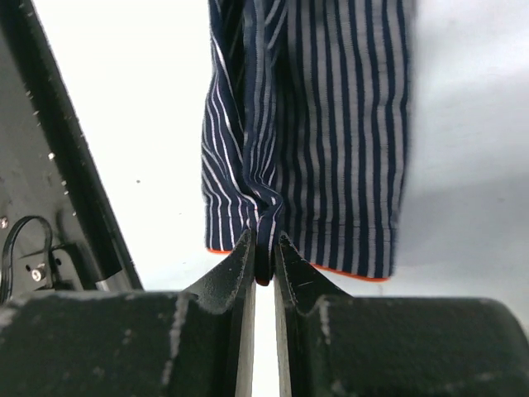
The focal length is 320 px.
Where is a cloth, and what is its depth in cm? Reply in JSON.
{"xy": [306, 128], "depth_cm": 15.4}
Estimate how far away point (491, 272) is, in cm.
15.1
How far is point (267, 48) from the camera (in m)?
0.14
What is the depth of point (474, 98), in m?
0.14
